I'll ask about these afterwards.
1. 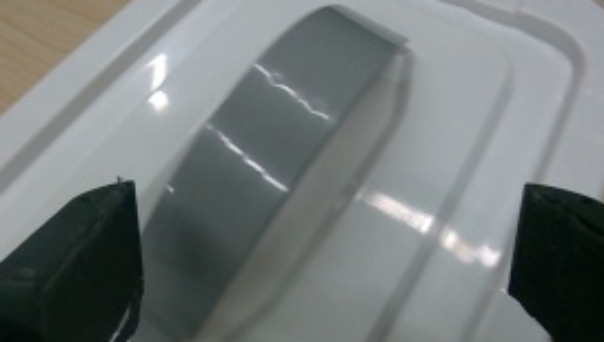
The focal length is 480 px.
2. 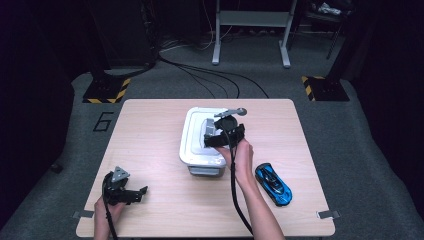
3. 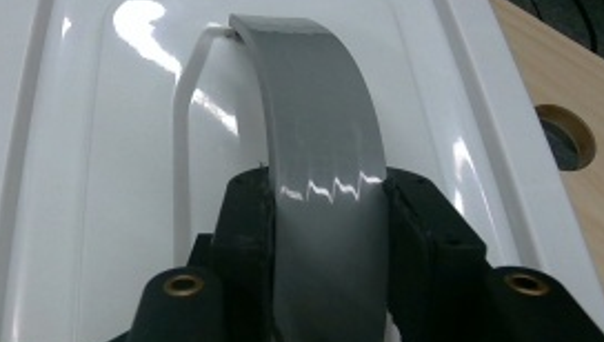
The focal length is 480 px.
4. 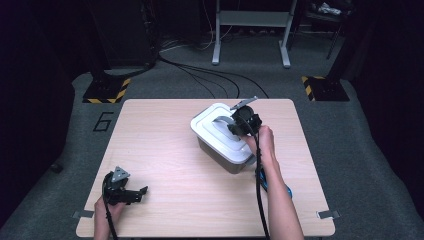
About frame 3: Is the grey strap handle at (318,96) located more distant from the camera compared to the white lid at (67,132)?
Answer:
Nope
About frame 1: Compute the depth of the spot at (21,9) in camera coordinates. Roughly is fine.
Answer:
15in
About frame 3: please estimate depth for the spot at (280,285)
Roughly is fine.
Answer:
4in
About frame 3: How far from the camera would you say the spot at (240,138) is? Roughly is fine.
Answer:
7in
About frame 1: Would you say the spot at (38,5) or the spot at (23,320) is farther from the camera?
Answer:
The spot at (38,5)
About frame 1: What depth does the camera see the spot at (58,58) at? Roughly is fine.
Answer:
14in
